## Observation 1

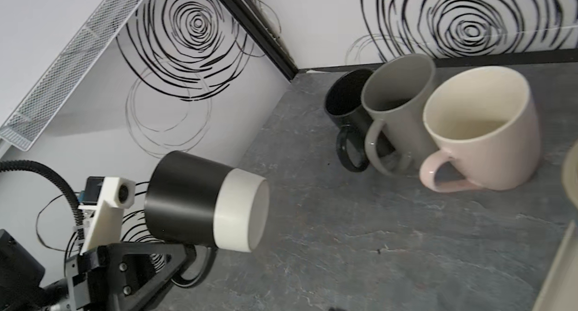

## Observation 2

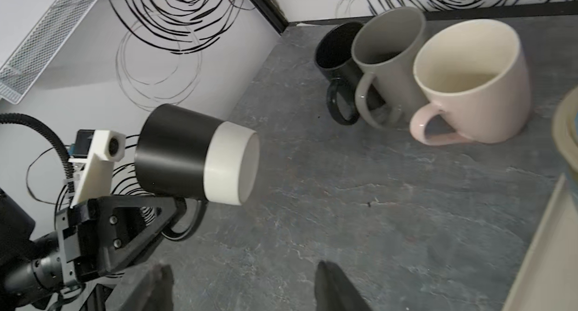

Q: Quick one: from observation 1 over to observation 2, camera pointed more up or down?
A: down
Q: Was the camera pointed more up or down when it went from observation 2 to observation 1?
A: up
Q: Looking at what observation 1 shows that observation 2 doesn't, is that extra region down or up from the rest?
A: up
